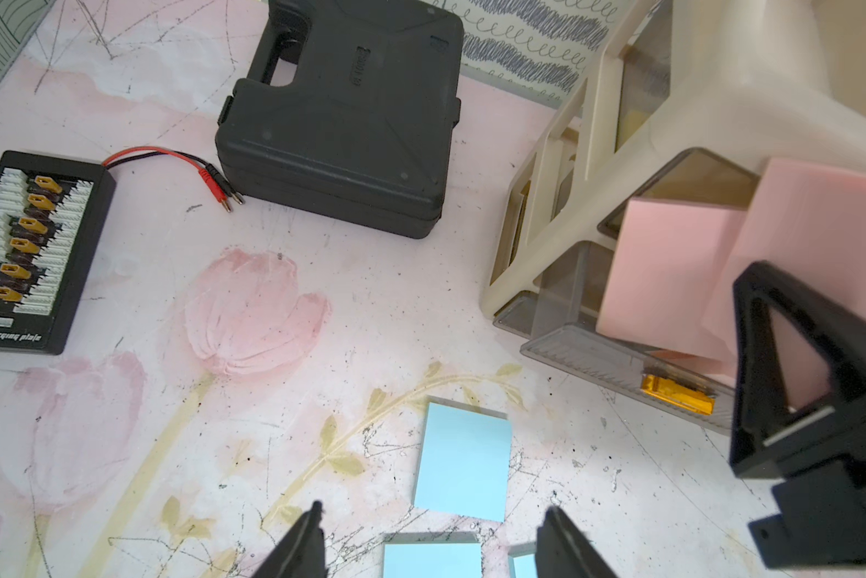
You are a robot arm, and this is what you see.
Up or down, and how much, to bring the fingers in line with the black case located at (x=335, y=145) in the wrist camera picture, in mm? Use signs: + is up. 71
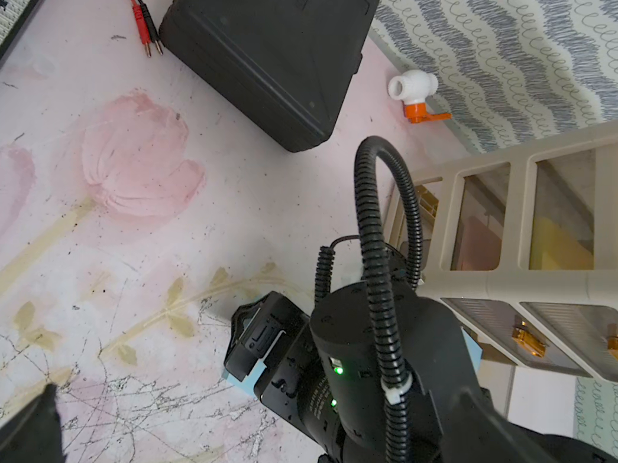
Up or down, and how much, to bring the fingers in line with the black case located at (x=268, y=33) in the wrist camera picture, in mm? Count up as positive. 43
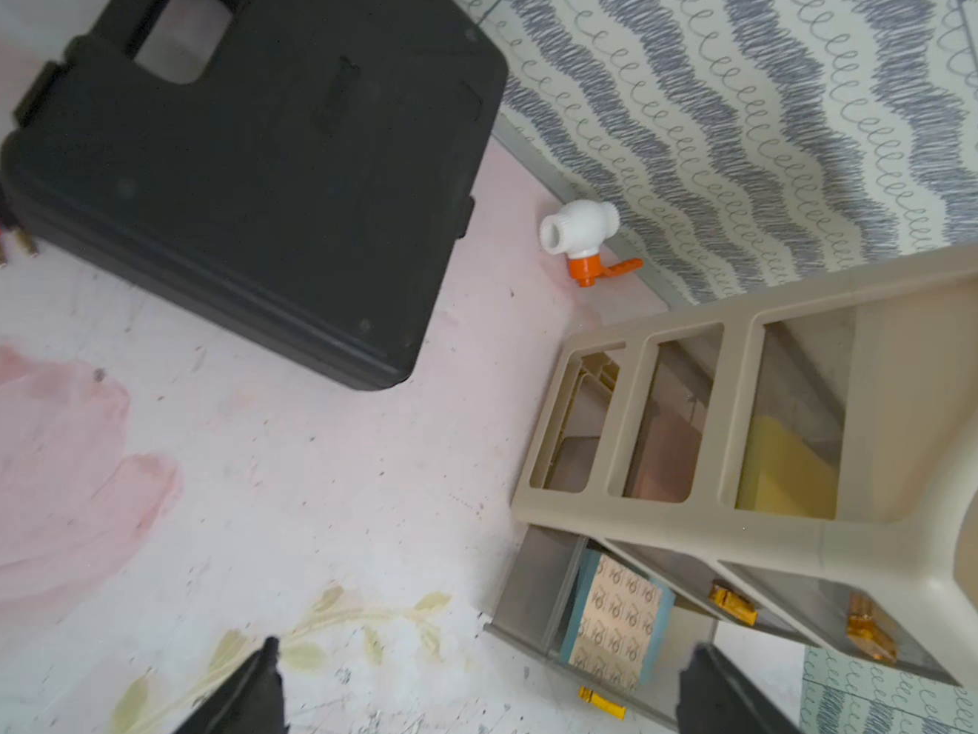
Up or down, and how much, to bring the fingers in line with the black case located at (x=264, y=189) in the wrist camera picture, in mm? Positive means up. 63
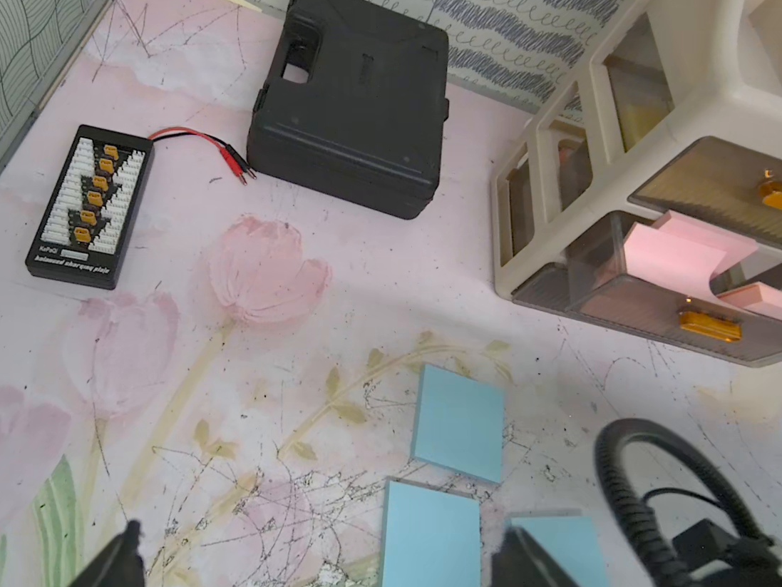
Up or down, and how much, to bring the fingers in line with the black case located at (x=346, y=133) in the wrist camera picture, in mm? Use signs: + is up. 5
